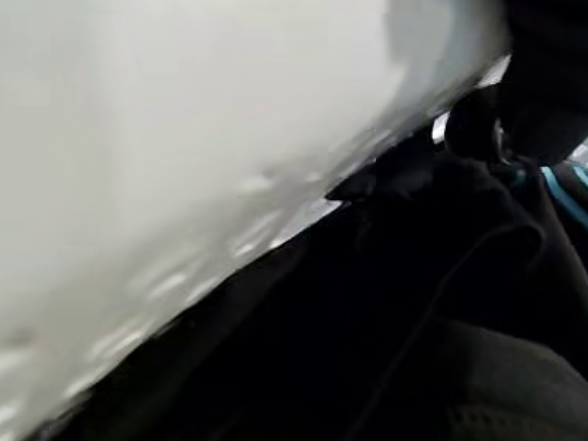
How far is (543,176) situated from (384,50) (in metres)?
0.078

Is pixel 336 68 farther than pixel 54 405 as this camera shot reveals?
No

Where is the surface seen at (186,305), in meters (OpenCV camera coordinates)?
(-0.026, 0.020, 0.115)

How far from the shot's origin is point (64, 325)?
8.9 cm

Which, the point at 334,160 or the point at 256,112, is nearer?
the point at 256,112

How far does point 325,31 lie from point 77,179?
0.040 meters

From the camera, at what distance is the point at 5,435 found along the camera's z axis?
0.115 metres

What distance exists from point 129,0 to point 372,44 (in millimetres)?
41

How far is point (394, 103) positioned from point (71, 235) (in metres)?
0.062

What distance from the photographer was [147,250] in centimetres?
8.5

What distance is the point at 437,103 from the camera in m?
0.101

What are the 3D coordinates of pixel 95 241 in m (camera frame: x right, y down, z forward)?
(-0.030, 0.003, 0.074)

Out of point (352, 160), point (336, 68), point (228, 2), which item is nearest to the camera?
point (228, 2)

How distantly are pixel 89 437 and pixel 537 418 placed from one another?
0.111 m

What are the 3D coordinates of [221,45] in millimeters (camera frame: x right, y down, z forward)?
(-9, -22, 57)

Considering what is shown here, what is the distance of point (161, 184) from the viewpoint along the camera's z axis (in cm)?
7.4

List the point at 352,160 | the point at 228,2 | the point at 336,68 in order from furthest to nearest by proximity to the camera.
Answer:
the point at 352,160, the point at 336,68, the point at 228,2

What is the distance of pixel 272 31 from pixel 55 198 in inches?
1.41

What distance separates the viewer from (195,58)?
0.057 m

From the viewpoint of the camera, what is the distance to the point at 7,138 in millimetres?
54

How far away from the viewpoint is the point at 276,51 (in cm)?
6.4

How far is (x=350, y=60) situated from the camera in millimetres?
75

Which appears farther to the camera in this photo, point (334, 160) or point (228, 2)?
point (334, 160)
